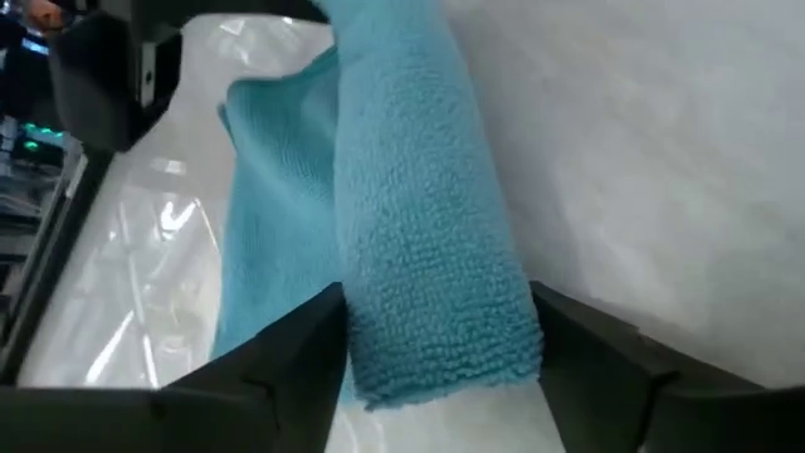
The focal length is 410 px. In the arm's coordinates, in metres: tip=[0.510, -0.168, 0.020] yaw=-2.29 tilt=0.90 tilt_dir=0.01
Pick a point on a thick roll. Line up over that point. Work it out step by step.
Thick roll: pixel (428, 227)
Spot straight below the gripper: (443, 300)
Offset right in the image ≈ 0.009 m, after correcting for the viewing angle (in raw pixels, the point is left of the landing spot)
Offset up in the image ≈ 0.015 m
Image right, in the arm's axes = (cos(yaw), sin(yaw)) = (cos(-2.29), sin(-2.29)) = (-0.659, -0.752)
Image up, in the arm's axes = (-sin(yaw), cos(yaw)) = (0.752, -0.659)
Move = offset right * image right + offset up * image up = 0.009 * (-0.659, -0.752) + 0.015 * (0.752, -0.659) = (0.005, -0.017) m
New position = tip + move = (0.510, -0.168) + (0.005, -0.017) = (0.515, -0.185) m
Length of the move = sqrt(0.005^2 + (-0.017)^2) = 0.018 m
Lined up before moving (within 0.02 m)? 0.018 < 0.02, so yes
